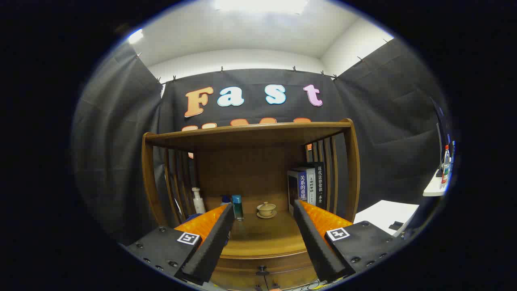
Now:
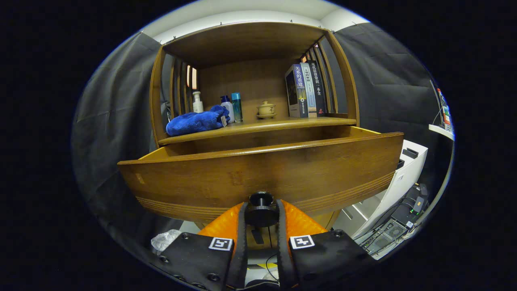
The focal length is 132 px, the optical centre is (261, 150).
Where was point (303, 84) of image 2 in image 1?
[306, 194]
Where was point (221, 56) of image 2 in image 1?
[220, 147]
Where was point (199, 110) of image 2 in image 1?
[201, 208]
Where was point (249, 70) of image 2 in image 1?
[250, 162]
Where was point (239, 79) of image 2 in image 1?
[239, 171]
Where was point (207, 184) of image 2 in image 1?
out of view
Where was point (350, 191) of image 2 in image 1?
out of view
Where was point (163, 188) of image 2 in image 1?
out of view
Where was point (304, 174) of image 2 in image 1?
out of view
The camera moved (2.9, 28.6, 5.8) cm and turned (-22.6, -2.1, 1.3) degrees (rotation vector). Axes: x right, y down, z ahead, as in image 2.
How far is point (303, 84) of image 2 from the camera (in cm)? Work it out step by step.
In image 1: (306, 194)
Lens distortion: too large to triangulate
Depth ≈ 41.9 cm
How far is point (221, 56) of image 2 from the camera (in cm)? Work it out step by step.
In image 1: (220, 147)
Lens distortion: too large to triangulate
Depth ≈ 44.1 cm
